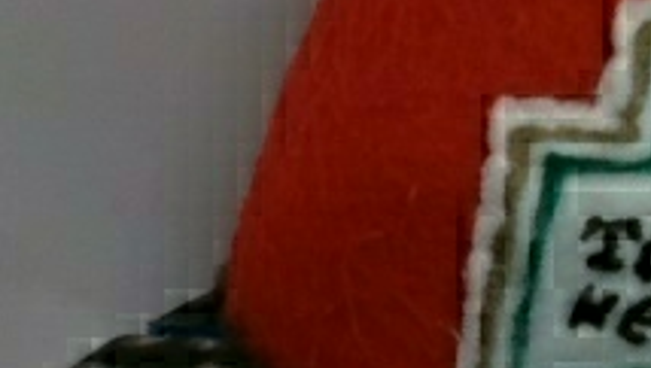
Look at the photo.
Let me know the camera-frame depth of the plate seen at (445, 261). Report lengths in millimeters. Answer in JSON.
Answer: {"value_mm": null}
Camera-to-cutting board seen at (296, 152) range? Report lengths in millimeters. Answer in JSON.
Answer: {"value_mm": null}
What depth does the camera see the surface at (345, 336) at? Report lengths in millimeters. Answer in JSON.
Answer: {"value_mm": 131}
